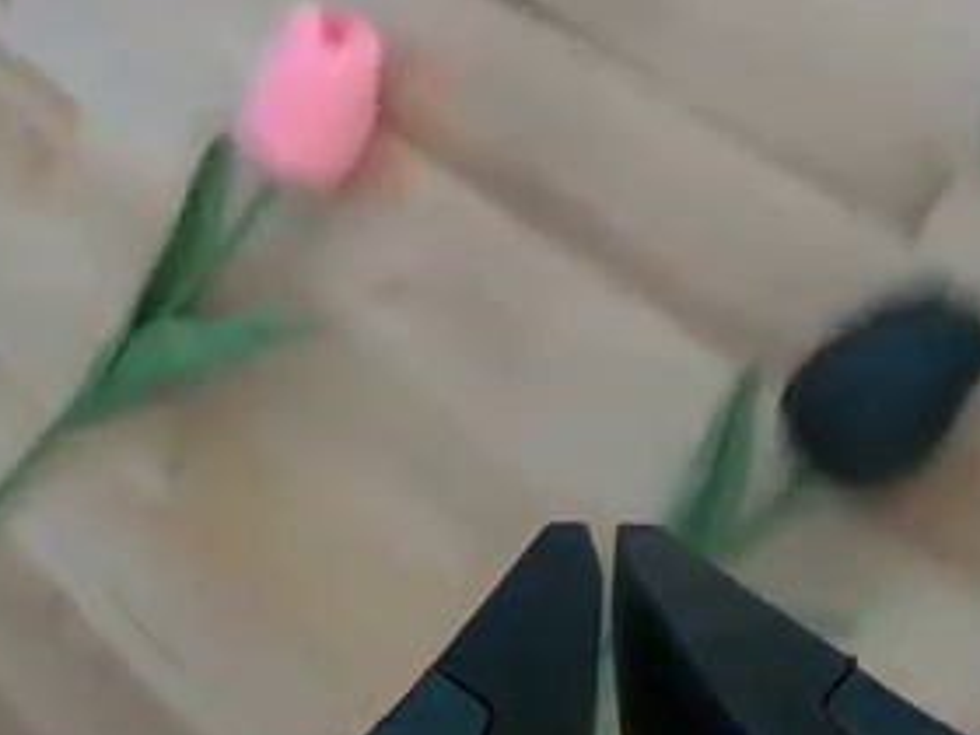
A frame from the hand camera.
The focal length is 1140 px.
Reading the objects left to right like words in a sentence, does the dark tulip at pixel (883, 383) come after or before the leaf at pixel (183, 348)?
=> after
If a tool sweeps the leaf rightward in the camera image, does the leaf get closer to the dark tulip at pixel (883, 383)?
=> yes
